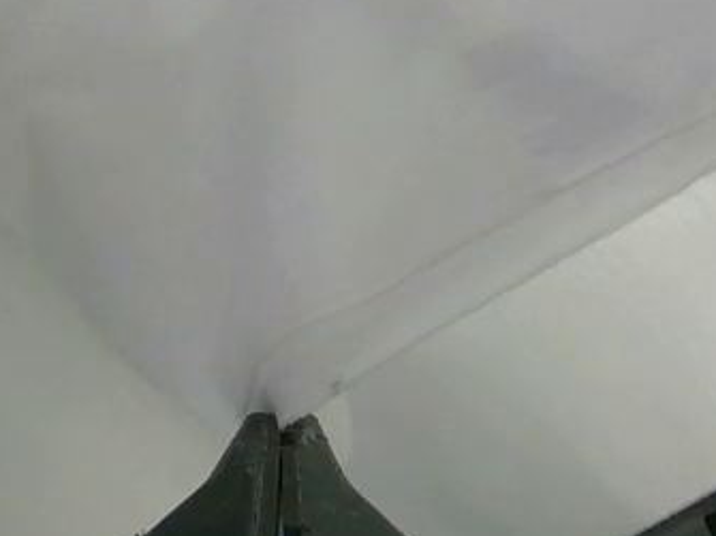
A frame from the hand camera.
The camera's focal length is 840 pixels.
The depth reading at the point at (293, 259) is 24 cm.
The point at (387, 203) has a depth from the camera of 23 cm.
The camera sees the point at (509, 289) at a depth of 24 cm.
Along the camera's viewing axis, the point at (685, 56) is 21 cm out.
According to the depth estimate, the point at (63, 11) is 22 cm from the camera.
